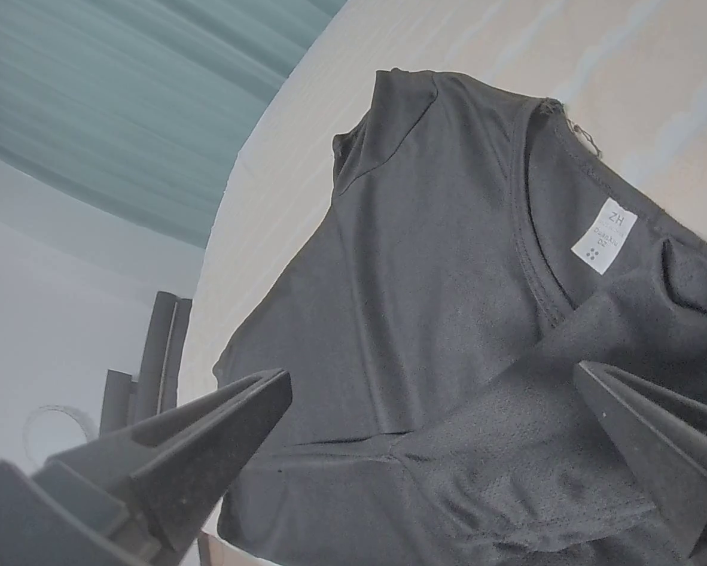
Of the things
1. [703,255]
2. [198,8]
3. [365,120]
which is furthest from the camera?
[198,8]

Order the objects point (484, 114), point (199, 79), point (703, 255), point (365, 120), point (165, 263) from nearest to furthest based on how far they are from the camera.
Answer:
1. point (703, 255)
2. point (484, 114)
3. point (365, 120)
4. point (199, 79)
5. point (165, 263)

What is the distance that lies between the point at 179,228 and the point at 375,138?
99.34 inches

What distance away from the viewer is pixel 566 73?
136 millimetres

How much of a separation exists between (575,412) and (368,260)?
0.18 m

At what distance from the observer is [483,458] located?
13.4cm

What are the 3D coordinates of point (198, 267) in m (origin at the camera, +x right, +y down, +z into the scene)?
(-1.279, -0.086, 2.507)

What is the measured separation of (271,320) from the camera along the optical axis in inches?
15.60

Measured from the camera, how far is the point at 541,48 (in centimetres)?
15.3

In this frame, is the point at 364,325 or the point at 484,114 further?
the point at 364,325

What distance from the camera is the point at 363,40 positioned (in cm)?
48.2

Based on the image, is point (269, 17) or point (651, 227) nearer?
point (651, 227)

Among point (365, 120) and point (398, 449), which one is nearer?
point (398, 449)

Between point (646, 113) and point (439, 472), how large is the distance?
0.22m

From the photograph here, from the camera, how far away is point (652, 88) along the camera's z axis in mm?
91

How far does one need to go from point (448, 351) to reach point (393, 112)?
229mm

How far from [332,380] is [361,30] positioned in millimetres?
664

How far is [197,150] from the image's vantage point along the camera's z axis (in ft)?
5.74

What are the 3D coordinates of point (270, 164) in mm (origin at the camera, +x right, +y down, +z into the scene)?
(-212, -279, 723)

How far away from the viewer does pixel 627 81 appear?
0.337 feet

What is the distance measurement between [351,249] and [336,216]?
0.06 m

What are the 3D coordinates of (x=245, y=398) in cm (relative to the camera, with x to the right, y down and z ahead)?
(-2.9, 3.1, 8.3)

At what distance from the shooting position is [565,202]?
0.13 meters
